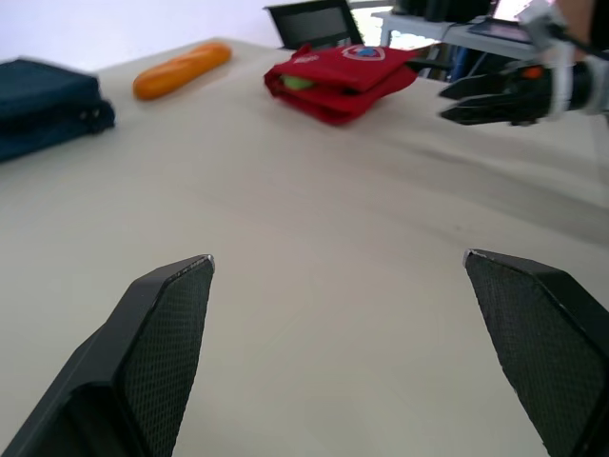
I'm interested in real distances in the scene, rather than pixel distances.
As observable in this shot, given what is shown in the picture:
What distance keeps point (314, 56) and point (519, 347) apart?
1.721 feet

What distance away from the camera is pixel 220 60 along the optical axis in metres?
0.68

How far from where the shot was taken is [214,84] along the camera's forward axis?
618 millimetres

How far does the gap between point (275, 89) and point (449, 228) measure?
0.33 metres

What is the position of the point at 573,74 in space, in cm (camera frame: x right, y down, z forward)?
(25.2, -14.7, 34.5)

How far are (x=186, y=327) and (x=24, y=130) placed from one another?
0.43 m

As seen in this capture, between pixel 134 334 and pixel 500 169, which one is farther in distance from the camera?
pixel 500 169

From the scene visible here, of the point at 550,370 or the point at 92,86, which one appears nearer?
the point at 550,370

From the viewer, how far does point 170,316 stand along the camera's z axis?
73 millimetres

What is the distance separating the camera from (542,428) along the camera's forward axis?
0.07 metres

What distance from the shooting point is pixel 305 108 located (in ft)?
1.72

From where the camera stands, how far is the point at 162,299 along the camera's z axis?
0.07m

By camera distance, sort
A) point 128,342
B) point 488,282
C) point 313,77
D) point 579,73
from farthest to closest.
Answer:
point 313,77 > point 579,73 > point 488,282 > point 128,342

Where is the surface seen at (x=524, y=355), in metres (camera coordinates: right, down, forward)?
(0.045, 0.025, 0.076)

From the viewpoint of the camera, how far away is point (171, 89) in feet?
1.87

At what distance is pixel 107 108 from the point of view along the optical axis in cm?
46.1

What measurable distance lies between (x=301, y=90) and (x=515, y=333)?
1.571 ft

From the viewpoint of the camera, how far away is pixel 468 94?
399 millimetres

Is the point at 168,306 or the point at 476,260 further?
the point at 476,260

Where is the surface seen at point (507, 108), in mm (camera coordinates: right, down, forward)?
(204, -124, 373)

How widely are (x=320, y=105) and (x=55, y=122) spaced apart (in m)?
0.32

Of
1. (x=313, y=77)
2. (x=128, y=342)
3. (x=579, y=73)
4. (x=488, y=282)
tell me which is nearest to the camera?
(x=128, y=342)
